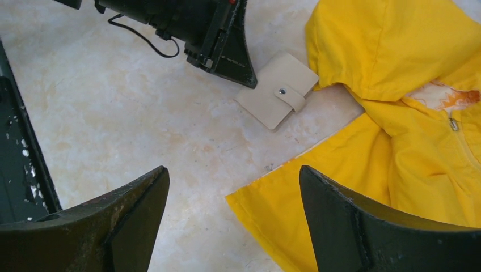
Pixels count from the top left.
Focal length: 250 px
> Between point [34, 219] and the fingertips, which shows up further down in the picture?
point [34, 219]
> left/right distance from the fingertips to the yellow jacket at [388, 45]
right by 189 mm
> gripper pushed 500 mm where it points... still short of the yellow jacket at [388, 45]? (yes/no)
no
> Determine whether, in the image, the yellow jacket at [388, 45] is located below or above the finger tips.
above
